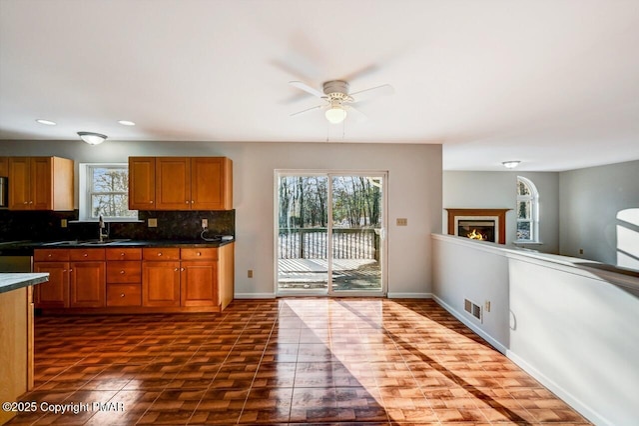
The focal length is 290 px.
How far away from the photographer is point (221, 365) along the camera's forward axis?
2.45m

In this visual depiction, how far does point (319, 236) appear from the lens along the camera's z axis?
14.7 feet

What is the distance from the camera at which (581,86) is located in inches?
95.4

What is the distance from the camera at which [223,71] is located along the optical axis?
2.20 m

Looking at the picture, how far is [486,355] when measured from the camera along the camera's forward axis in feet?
8.58

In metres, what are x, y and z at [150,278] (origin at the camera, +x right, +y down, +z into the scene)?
(-2.10, 0.81, 3.61)

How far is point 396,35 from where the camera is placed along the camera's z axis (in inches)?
69.0

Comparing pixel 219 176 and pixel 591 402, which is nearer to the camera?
pixel 591 402

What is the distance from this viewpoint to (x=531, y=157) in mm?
5688

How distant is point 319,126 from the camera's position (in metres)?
3.57

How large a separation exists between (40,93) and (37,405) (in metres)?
2.53

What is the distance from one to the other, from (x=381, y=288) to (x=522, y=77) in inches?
126

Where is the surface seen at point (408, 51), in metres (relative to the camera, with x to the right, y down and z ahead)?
(0.59, -1.07, 1.92)

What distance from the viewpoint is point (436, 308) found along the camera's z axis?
12.7 ft

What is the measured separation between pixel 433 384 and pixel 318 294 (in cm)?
243

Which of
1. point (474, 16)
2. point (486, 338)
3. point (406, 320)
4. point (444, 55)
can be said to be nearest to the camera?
point (474, 16)

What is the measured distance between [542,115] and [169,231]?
4.94 m

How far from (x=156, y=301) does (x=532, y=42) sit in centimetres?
438

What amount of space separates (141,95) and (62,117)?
4.49 feet

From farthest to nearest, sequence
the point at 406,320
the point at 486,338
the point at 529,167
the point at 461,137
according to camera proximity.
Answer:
the point at 529,167 > the point at 461,137 > the point at 406,320 > the point at 486,338

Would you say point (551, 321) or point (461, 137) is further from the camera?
point (461, 137)

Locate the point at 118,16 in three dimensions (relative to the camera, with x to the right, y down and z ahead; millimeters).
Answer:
(-1107, -1079, 1595)

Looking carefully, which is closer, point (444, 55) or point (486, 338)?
point (444, 55)
